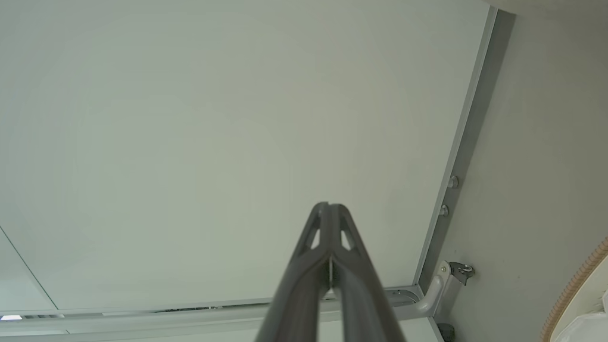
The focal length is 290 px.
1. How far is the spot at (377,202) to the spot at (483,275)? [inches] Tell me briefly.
The Euclidean distance from the spot at (377,202) to the spot at (483,275) measures 13.1 inches.
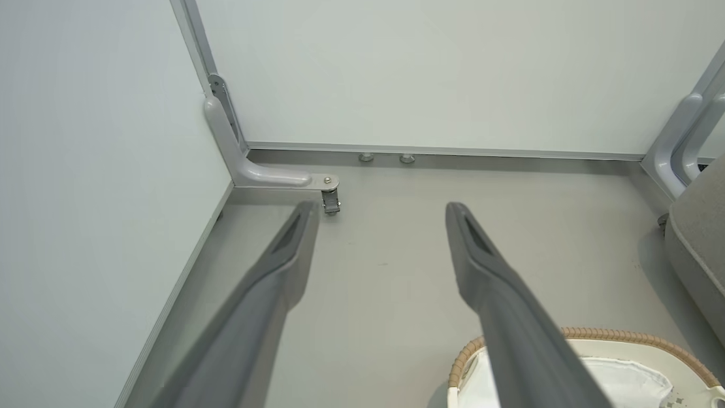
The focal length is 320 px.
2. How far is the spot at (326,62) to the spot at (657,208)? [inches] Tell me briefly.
The Euclidean distance from the spot at (326,62) to the spot at (657,208) measures 30.4 inches.
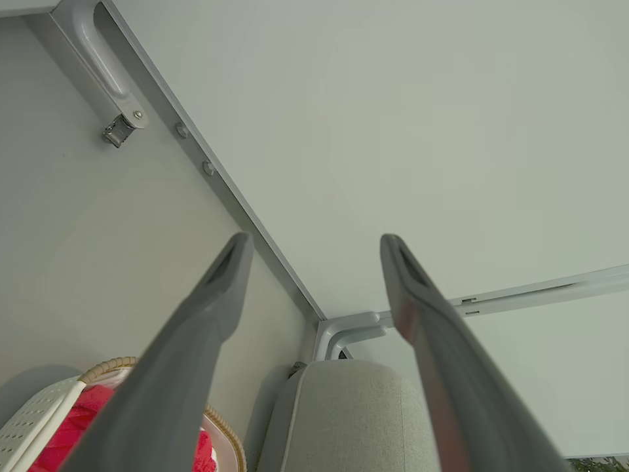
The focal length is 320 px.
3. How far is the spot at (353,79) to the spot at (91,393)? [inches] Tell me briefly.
The Euclidean distance from the spot at (353,79) to the spot at (91,393) measures 23.9 inches.
